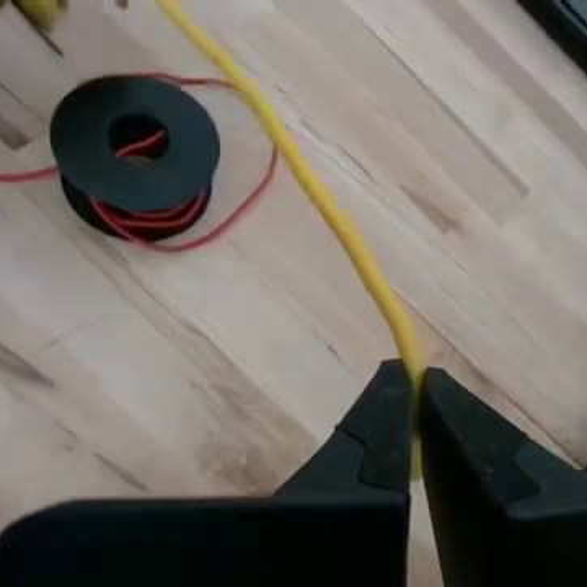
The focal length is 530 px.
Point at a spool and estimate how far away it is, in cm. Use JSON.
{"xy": [123, 111], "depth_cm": 22.8}
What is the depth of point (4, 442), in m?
0.201
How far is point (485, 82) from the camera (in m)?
0.369
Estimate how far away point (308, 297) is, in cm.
26.7
